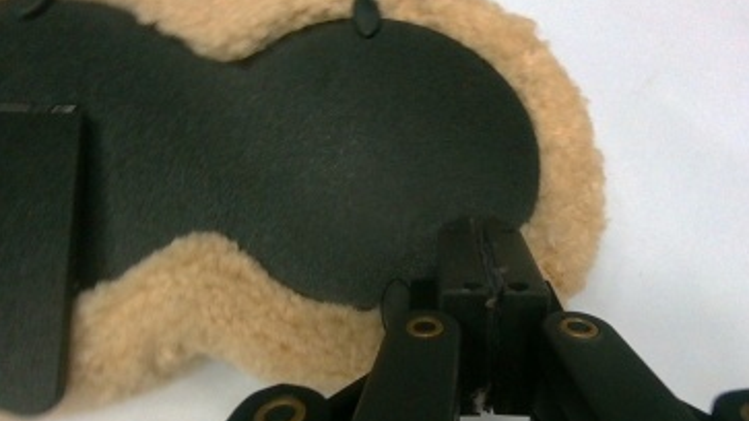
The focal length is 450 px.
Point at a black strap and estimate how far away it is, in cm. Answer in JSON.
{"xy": [31, 258], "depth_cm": 9.4}
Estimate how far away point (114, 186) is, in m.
0.10
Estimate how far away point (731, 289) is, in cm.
15.0
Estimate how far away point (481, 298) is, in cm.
7.7
